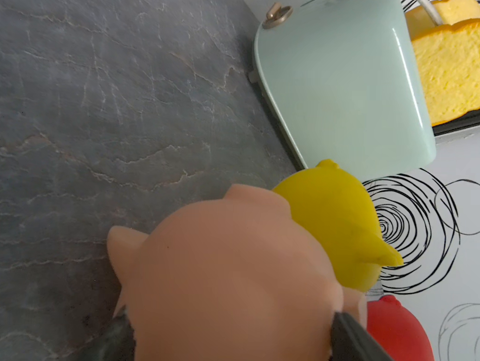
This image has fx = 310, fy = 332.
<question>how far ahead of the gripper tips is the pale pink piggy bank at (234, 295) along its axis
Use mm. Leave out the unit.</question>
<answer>7</answer>
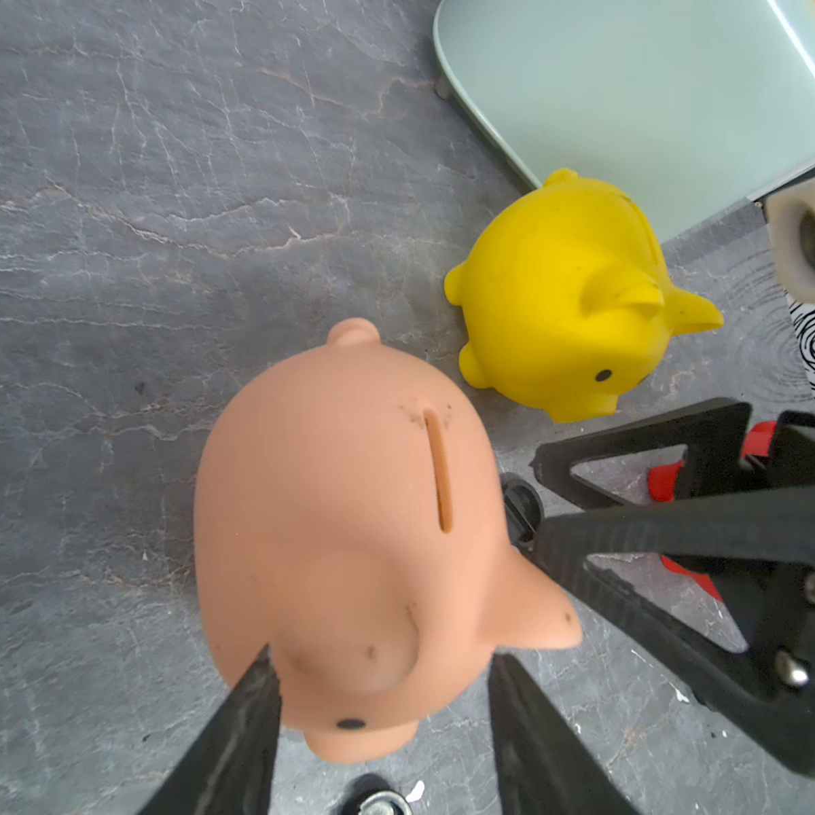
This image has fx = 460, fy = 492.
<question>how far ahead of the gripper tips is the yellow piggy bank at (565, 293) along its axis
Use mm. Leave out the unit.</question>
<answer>148</answer>
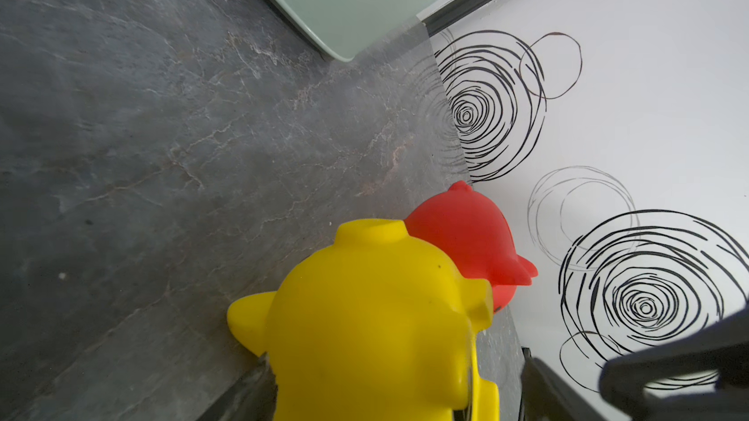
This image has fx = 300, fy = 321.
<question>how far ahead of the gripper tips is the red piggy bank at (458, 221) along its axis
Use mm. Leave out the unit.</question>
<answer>156</answer>
